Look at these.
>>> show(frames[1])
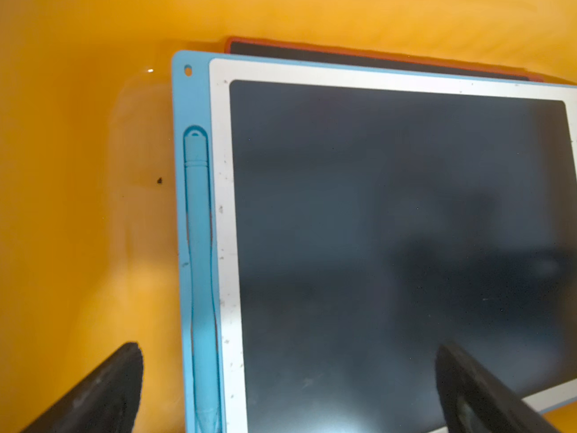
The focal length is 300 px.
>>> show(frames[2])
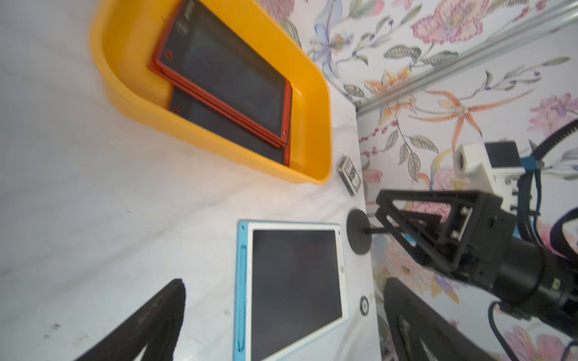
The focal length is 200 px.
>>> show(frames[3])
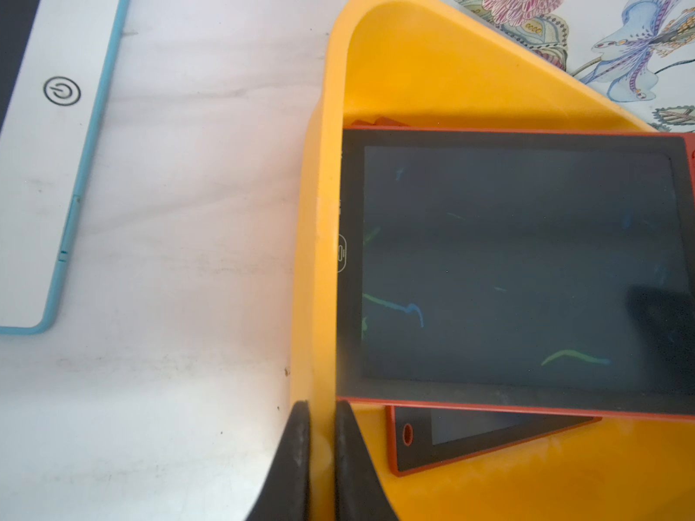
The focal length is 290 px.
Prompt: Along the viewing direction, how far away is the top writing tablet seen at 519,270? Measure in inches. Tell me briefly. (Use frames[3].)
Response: About 6.2 inches from the camera.

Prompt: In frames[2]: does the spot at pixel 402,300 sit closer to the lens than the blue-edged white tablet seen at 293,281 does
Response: yes

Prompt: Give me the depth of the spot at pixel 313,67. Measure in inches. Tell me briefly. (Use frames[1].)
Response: Close to 5.6 inches.

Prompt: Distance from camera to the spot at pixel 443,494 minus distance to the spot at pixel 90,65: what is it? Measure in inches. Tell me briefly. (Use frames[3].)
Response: 1.8 inches farther.

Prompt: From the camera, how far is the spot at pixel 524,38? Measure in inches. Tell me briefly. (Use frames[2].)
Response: Maybe 19.6 inches.

